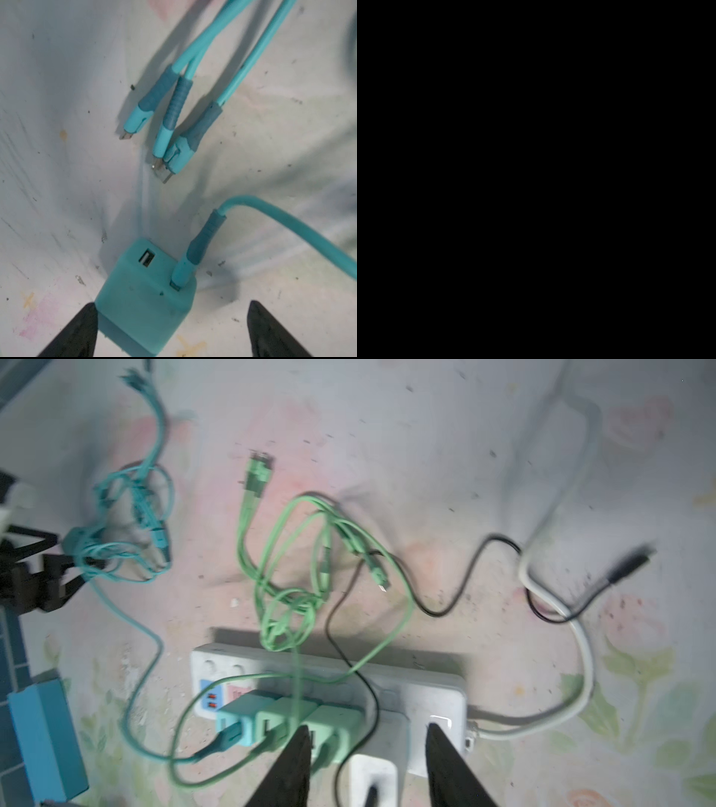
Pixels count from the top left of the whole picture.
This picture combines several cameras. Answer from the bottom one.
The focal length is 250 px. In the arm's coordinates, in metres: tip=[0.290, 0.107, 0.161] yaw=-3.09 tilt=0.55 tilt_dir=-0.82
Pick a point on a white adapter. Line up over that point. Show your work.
White adapter: pixel (373, 771)
Going straight down, the gripper lands at: (421, 642)
Error right in the picture ≈ -0.017 m
Error up in the picture ≈ -0.061 m
Picture right, in the arm's axes = (cos(yaw), sin(yaw)) = (cos(-3.09), sin(-3.09)) = (-0.999, -0.052)
Picture up, in the arm's axes = (-sin(yaw), cos(yaw)) = (0.052, -0.999)
Move = error right * picture right + error up * picture up = -0.017 * (-0.999, -0.052) + (-0.061) * (0.052, -0.999) = (0.014, 0.062) m
Target = tip + move = (0.290, 0.107) + (0.014, 0.062) = (0.304, 0.169) m
Length of the move = sqrt(0.014^2 + 0.062^2) = 0.064 m
Lined up already (within 0.02 m)? 0.064 >= 0.02, so no
